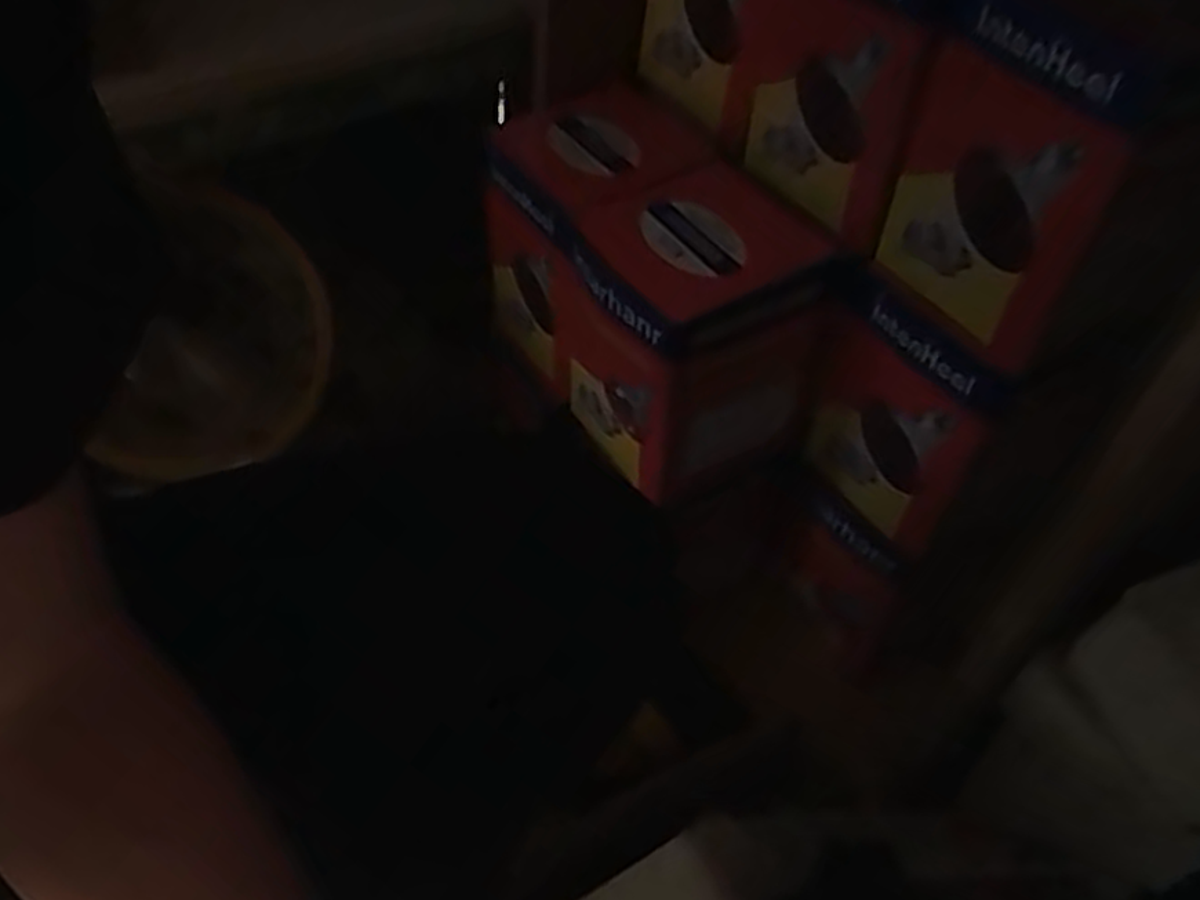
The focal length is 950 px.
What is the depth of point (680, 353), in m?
0.573
